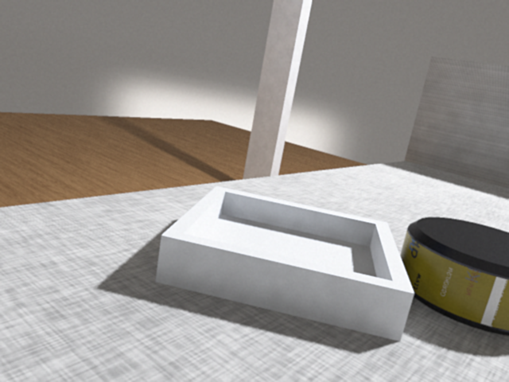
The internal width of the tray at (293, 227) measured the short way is 8.8 cm.
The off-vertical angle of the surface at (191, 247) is 1 deg.
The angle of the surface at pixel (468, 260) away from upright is 44 deg.
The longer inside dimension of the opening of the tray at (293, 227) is 9.8 cm.
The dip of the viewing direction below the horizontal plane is 15 deg.
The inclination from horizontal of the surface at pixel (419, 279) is 90 deg.
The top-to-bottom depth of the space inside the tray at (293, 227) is 1.6 cm.
